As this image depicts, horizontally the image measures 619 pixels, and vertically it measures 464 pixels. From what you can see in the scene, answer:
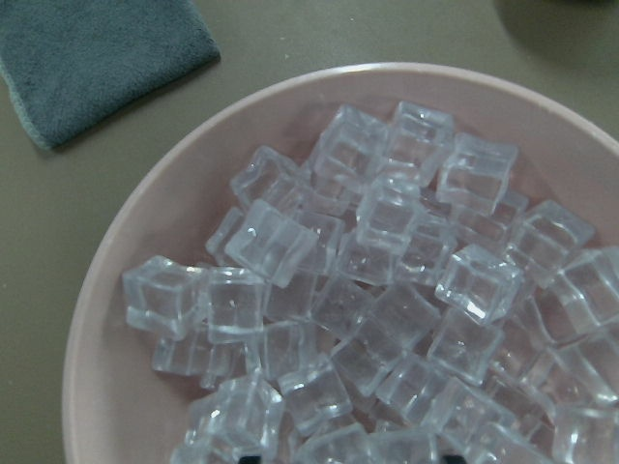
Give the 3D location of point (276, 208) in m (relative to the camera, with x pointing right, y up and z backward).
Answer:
(-0.014, 0.009, -0.178)

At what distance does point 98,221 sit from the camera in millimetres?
258

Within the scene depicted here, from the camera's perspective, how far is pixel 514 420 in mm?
169

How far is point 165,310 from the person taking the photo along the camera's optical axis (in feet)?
0.54

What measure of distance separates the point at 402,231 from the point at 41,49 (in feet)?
0.84

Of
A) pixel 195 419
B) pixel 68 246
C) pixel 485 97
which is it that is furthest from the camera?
pixel 68 246

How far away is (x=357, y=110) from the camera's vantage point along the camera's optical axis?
0.549 ft

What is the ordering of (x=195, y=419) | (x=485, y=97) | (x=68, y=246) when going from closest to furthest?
(x=485, y=97) → (x=195, y=419) → (x=68, y=246)

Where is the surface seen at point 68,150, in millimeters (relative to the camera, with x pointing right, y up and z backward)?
(-147, 49, -270)

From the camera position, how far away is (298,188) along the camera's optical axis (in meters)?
0.18

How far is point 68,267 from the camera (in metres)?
0.25

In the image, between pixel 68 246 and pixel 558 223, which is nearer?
pixel 558 223

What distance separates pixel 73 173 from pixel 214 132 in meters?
0.15

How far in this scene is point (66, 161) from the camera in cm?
26.8

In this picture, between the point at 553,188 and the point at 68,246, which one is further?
the point at 68,246

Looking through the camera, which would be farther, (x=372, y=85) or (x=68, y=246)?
(x=68, y=246)

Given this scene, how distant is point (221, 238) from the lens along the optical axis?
18.1cm

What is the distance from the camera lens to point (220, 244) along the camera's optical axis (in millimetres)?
180

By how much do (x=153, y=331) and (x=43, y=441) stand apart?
127 mm

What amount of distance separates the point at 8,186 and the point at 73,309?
90 millimetres

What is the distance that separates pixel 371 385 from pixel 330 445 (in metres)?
0.03

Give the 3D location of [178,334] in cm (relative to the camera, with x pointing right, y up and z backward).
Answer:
(-4.9, -3.9, -16.6)
